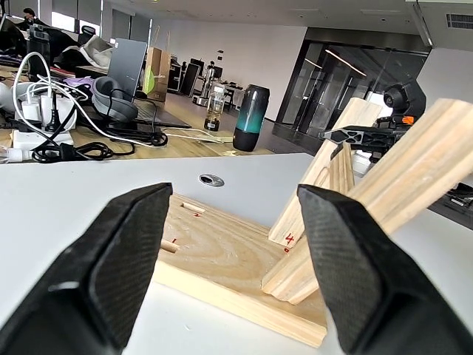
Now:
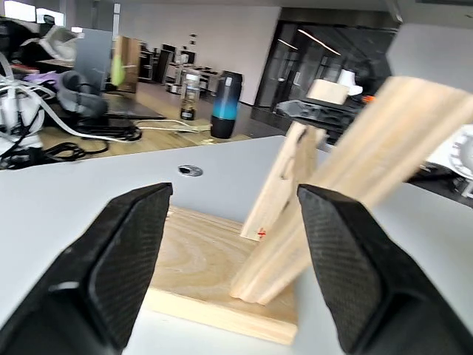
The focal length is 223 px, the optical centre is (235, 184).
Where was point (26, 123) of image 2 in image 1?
[60, 121]
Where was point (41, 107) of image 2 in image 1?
[74, 108]
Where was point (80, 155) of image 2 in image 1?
[107, 155]
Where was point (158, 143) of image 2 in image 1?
[182, 151]
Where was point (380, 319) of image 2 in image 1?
on the gripper
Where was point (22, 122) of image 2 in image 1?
[56, 120]
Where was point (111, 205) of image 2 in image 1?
on the gripper
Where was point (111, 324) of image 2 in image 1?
on the gripper
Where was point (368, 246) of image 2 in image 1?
on the gripper
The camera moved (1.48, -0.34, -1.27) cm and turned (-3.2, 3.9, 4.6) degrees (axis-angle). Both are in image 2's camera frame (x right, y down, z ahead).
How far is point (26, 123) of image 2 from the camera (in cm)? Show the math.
In image 1: (60, 121)
Lens distortion: small
Corrected for the turn = (60, 121) rotated by (3.2, -3.9, -4.6) degrees = (25, 119)
Disparity in y = 119 - 123 = -4 px, too small to triangulate
Depth ~ 44.1 cm
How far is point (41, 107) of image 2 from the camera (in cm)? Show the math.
In image 1: (74, 108)
Lens distortion: small
Corrected for the turn = (74, 108) rotated by (3.2, -3.9, -4.6) degrees = (39, 104)
Disparity in y = 104 - 107 = -3 px, too small to triangulate
Depth ~ 46.9 cm
